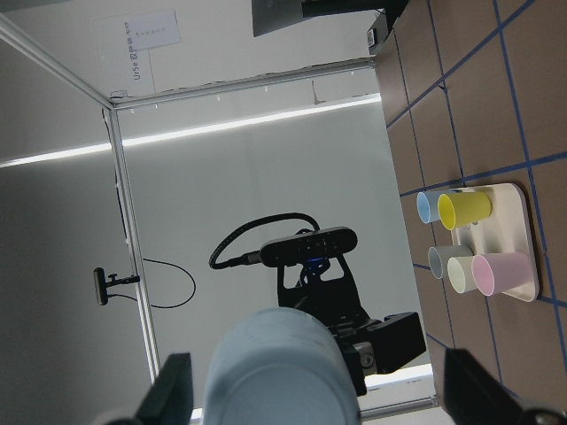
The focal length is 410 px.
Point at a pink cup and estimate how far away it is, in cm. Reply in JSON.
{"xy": [497, 272], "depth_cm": 71.8}
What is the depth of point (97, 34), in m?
2.518
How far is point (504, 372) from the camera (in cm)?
90.9
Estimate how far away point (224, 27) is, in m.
2.504
